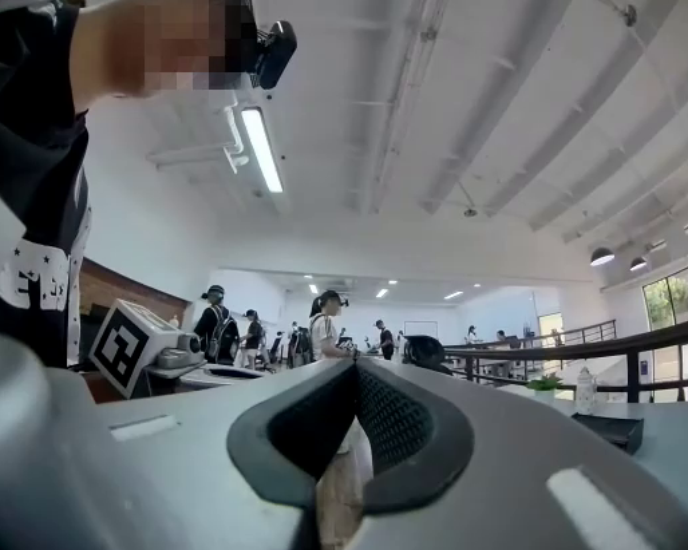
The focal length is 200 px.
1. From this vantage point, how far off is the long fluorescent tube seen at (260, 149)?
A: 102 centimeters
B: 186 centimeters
B
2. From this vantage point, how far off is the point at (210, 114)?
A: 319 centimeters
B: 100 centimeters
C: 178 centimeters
C
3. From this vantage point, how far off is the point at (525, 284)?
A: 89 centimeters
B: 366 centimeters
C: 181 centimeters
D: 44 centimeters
B
